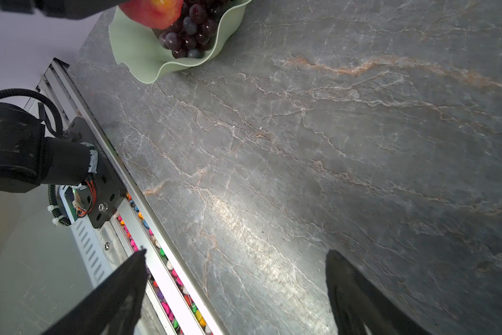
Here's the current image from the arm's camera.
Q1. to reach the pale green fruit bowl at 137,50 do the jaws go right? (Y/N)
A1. N

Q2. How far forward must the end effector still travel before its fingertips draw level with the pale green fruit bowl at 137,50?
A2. The pale green fruit bowl at 137,50: 252 millimeters.

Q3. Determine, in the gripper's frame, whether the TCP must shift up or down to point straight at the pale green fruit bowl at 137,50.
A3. Move up.

